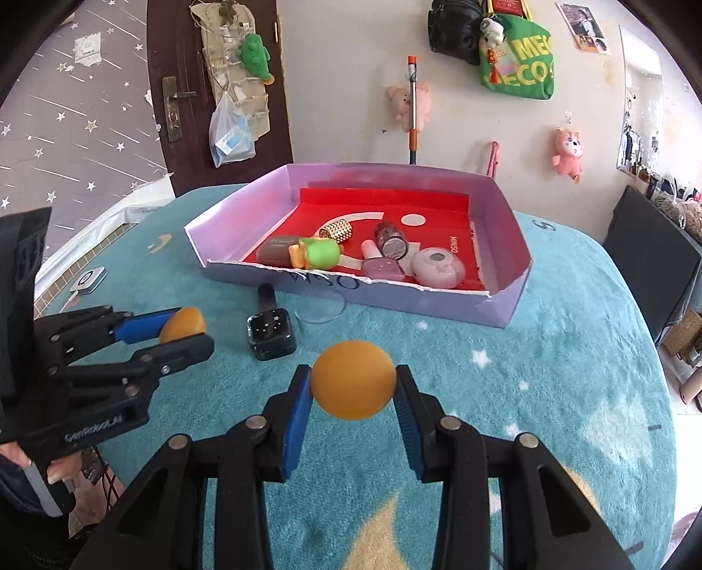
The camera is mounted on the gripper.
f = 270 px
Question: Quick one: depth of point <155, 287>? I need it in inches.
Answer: Point <155, 287> sits about 10.9 inches away.

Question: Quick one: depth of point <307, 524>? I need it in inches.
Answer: Point <307, 524> sits about 4.2 inches away.

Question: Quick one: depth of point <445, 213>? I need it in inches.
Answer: Point <445, 213> sits about 13.4 inches away.

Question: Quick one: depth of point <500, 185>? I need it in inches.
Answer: Point <500, 185> sits about 40.9 inches away.

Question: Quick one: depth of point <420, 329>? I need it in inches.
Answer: Point <420, 329> sits about 8.1 inches away.

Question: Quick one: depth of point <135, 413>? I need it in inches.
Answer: Point <135, 413> sits about 3.2 inches away.

